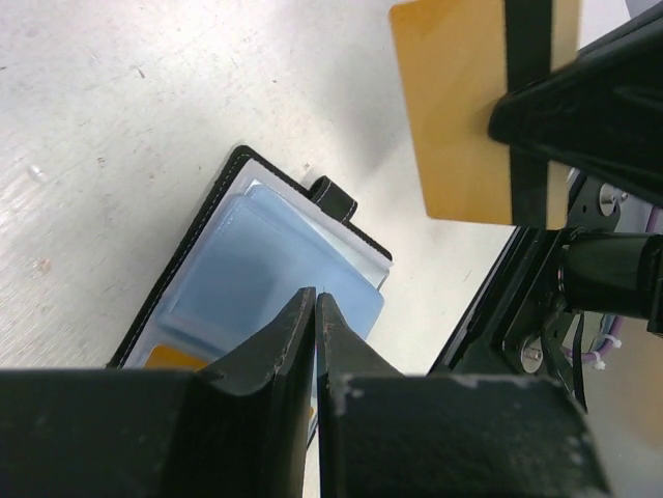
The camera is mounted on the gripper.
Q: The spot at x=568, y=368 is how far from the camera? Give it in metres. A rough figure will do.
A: About 0.33 metres.
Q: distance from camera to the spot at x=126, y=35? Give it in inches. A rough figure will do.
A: About 6 inches.
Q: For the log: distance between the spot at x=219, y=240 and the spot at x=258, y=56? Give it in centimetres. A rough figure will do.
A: About 9 centimetres.
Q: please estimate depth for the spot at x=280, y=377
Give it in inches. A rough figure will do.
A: About 3 inches.
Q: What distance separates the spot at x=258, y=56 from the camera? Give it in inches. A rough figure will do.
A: About 7 inches.
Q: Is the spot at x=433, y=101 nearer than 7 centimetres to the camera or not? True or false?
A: False.
